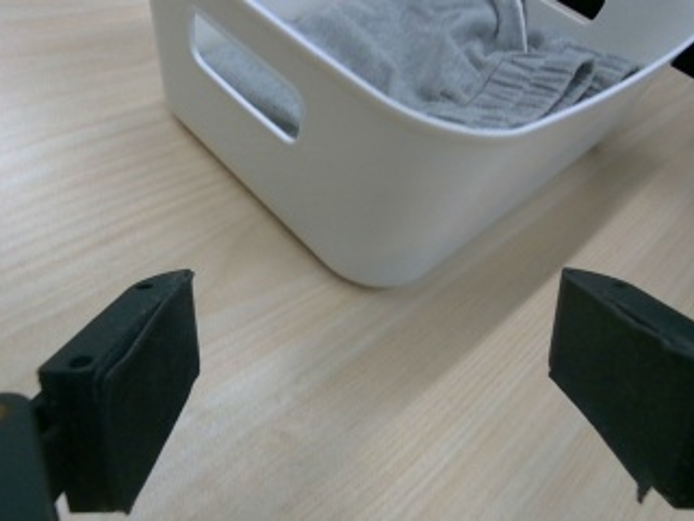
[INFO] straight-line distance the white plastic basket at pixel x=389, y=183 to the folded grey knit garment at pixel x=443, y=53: 154 mm
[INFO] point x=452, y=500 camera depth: 168 mm
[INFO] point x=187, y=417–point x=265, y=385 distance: 30 mm
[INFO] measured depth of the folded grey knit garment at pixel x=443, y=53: 278 mm
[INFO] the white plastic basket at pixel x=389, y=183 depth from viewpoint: 165 mm
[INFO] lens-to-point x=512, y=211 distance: 275 mm
